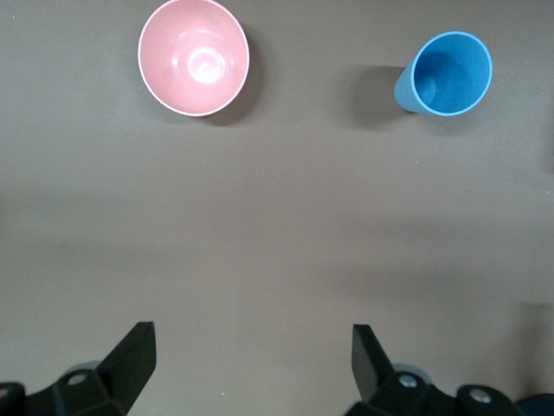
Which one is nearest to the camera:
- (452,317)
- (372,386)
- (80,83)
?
(372,386)

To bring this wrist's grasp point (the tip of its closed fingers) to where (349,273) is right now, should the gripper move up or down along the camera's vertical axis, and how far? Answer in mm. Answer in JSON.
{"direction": "down", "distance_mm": 35}

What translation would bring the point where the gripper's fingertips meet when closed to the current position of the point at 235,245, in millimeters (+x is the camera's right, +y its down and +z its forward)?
(-53, -6, 330)

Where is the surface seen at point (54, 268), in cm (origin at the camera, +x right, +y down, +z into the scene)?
(-34.9, 9.1, 51.5)

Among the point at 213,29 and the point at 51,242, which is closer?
the point at 213,29

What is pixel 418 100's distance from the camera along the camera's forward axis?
1.177 feet

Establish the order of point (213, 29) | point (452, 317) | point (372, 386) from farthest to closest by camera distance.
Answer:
1. point (452, 317)
2. point (213, 29)
3. point (372, 386)

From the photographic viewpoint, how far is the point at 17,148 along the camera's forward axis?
482 mm

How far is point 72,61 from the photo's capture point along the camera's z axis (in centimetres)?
45.6

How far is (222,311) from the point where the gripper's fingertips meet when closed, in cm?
37.3

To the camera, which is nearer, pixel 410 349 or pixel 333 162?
pixel 333 162

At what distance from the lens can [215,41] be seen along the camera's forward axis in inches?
16.97

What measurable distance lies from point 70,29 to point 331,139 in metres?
0.38

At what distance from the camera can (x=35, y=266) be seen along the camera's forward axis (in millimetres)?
516

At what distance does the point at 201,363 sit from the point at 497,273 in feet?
1.55

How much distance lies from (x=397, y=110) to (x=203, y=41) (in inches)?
10.72

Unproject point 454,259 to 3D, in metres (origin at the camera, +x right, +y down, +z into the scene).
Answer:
(0.254, 0.073, 0.484)

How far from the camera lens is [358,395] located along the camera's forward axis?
21.04 inches

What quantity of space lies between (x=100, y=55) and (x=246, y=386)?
0.54m

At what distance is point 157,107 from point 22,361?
478 millimetres

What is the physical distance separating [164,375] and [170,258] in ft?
0.67

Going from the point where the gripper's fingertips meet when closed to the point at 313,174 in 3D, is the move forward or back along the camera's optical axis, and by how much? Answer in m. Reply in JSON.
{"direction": "forward", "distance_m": 0.306}

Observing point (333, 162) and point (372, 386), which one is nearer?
point (372, 386)

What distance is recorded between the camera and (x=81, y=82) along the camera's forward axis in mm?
461

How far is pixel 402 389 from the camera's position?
3.92 inches

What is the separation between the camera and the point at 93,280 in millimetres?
516

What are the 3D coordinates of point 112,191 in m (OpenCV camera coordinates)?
(-0.245, -0.025, 0.488)
